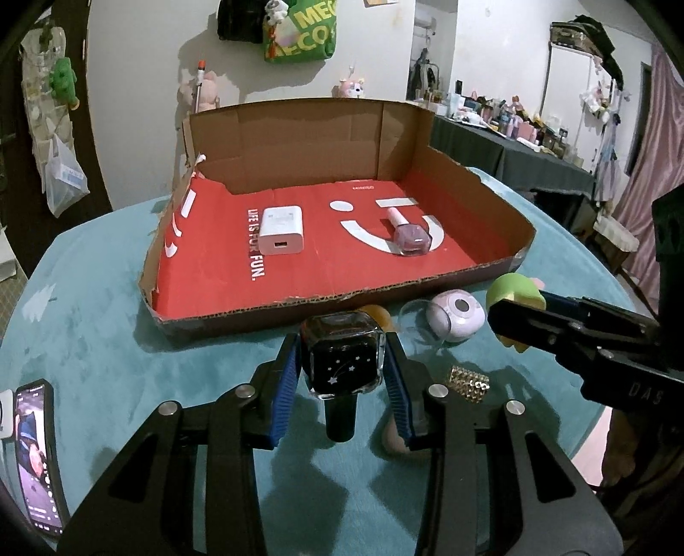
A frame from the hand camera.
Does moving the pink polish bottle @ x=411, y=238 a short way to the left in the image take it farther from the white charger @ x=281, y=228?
No
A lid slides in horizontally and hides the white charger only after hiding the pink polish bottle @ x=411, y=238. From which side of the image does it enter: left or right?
Right
